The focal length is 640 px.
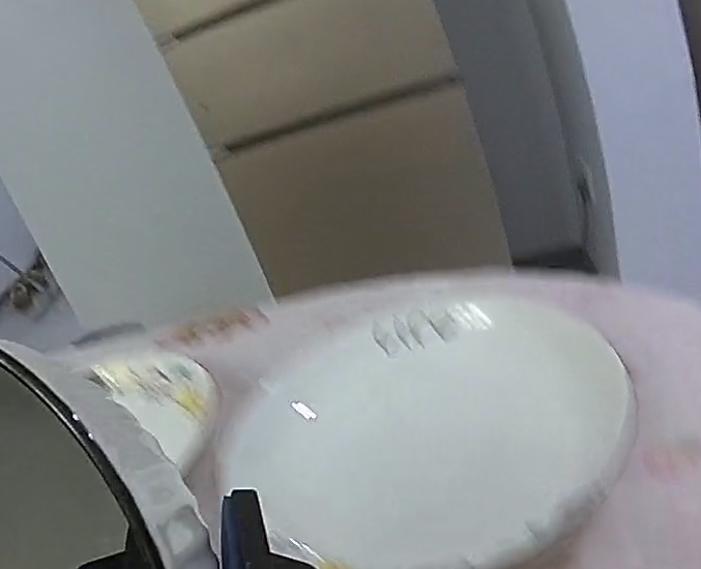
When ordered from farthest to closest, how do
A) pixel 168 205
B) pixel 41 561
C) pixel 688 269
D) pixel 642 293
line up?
pixel 168 205
pixel 688 269
pixel 642 293
pixel 41 561

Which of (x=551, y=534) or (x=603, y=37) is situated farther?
(x=603, y=37)

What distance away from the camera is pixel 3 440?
13.0 centimetres

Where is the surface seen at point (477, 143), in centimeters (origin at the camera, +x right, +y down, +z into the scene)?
(25.2, -26.8, 118.8)

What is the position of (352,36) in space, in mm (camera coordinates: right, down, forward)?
(23, -452, 1110)

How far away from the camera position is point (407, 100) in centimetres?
115.9

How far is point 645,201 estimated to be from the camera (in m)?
1.27

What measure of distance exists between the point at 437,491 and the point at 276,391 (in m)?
0.11

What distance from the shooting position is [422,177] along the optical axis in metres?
1.23

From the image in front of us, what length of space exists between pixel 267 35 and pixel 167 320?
125.7cm

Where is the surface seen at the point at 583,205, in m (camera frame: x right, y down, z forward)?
(0.637, -0.217, 1.632)

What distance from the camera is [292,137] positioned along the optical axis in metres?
1.22

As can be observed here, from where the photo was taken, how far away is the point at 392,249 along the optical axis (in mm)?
1310

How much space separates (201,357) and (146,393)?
6.3 cm

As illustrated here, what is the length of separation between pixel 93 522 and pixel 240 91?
1.15 metres

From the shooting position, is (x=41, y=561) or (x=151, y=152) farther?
(x=151, y=152)

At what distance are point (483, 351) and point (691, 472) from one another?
148mm

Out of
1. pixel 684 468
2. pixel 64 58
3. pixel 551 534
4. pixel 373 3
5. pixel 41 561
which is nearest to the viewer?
pixel 41 561

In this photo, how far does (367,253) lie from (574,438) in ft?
3.40

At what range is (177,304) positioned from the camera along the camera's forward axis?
6.849 feet

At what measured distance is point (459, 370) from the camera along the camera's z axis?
14.59 inches

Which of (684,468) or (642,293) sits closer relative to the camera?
(684,468)

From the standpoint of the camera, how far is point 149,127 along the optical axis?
178.1cm
